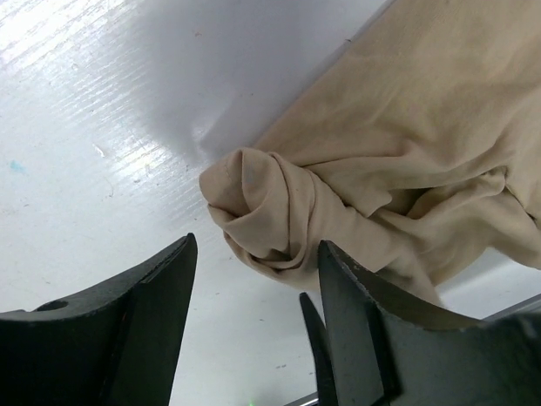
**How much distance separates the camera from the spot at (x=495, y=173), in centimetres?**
Close to 18.9 centimetres.

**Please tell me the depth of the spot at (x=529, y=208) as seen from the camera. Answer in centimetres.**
Maybe 22.1 centimetres.

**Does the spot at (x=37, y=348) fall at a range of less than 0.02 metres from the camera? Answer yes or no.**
No.

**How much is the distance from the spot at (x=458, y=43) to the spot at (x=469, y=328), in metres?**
About 0.154 metres apart.

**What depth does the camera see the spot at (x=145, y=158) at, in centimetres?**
I'd say 16.7 centimetres.

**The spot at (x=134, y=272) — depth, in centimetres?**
The depth is 10.1 centimetres.

